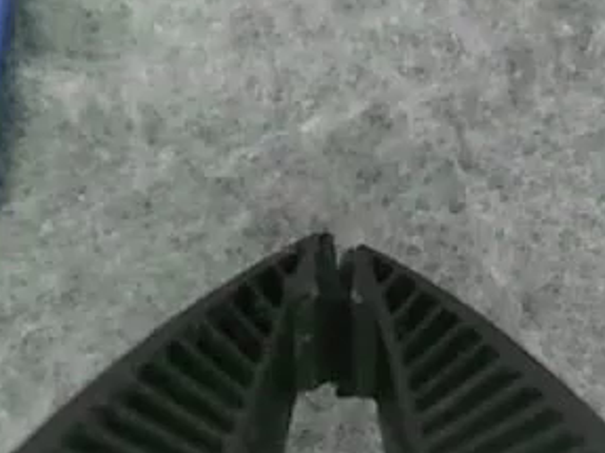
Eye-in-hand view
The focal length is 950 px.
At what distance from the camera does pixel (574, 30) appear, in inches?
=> Looks like 5.2 in.
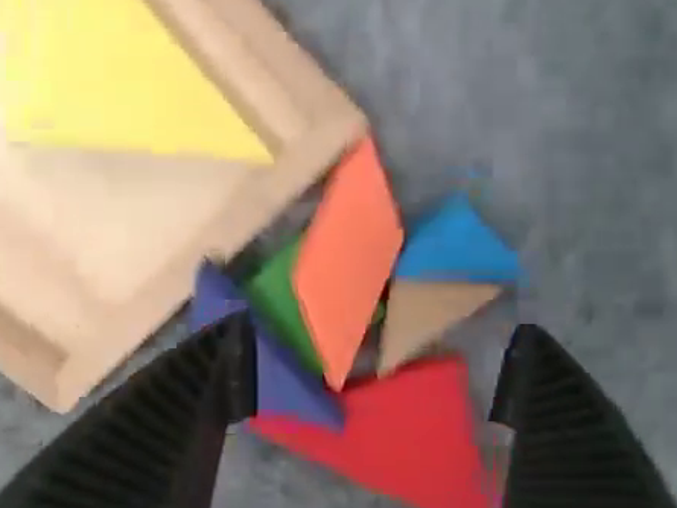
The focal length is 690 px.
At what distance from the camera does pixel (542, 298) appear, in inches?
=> Looks like 9.0 in.
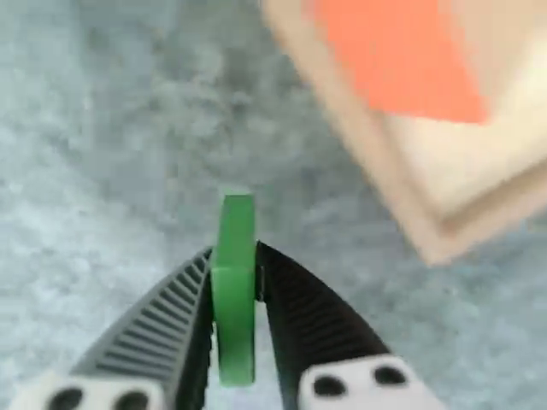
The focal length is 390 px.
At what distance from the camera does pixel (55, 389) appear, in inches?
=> Looks like 2.7 in.
